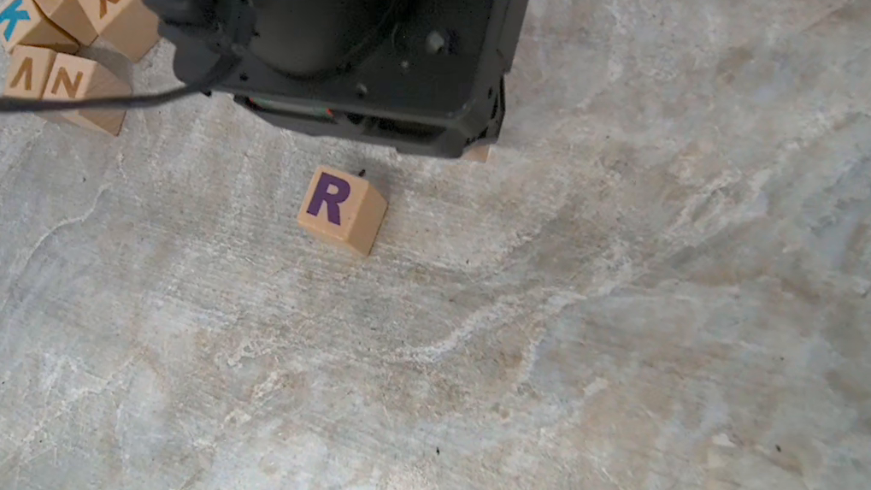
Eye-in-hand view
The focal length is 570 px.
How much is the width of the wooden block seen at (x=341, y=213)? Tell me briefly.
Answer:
The true width of the wooden block seen at (x=341, y=213) is 3.7 cm.
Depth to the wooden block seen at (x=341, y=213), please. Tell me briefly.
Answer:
In this image, the depth of the wooden block seen at (x=341, y=213) is roughly 26.9 cm.
